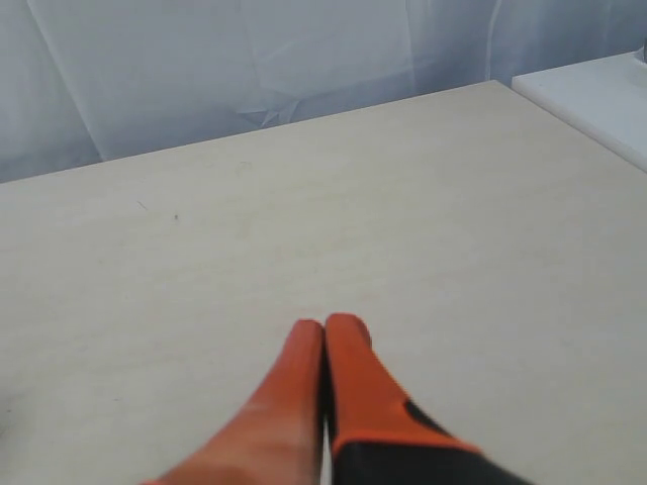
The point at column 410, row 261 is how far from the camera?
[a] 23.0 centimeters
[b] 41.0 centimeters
[b] 41.0 centimeters
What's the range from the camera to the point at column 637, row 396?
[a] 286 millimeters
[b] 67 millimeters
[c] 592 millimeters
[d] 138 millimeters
[a] 286 millimeters
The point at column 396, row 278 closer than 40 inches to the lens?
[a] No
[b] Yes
[b] Yes
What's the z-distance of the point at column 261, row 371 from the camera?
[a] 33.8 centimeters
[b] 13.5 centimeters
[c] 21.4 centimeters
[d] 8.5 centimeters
[a] 33.8 centimeters
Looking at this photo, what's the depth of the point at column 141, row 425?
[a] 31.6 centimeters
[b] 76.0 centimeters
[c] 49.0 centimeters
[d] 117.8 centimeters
[a] 31.6 centimeters
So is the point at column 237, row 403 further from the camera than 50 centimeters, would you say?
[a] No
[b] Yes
[a] No
